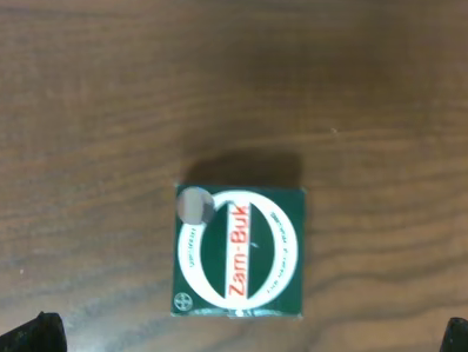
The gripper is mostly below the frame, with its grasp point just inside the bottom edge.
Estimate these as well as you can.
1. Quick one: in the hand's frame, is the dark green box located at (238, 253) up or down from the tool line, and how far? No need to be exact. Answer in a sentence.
The TCP, moving up or down in the gripper's frame to center on the dark green box located at (238, 253), needs to go 23 millimetres down.
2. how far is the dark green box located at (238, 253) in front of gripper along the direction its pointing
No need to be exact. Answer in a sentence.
Depth-wise, along the approach, the dark green box lies in front of the fingers by 82 millimetres.
